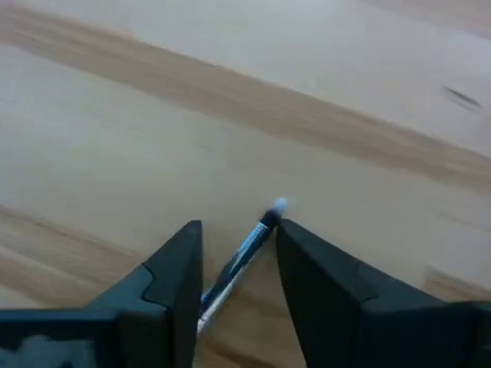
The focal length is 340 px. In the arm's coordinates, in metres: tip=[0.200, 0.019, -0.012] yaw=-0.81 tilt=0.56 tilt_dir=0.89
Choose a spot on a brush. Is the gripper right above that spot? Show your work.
Brush: at (240, 259)
Where the gripper would land: (246, 236)
Error right in the picture ~ -0.002 m
Error up in the picture ~ -0.008 m
Picture right, in the arm's axes = (cos(yaw), sin(yaw)) = (cos(-0.81), sin(-0.81)) = (0.689, -0.724)
Picture up, in the arm's axes = (-sin(yaw), cos(yaw)) = (0.724, 0.689)
Move = error right * picture right + error up * picture up = -0.002 * (0.689, -0.724) + (-0.008) * (0.724, 0.689) = (-0.007, -0.004) m
New position = tip + move = (0.200, 0.019) + (-0.007, -0.004) = (0.193, 0.015) m
Length of the move = sqrt((-0.007)**2 + (-0.004)**2) = 0.008 m
Lined up (within 0.02 m)? 0.008 < 0.02, so yes
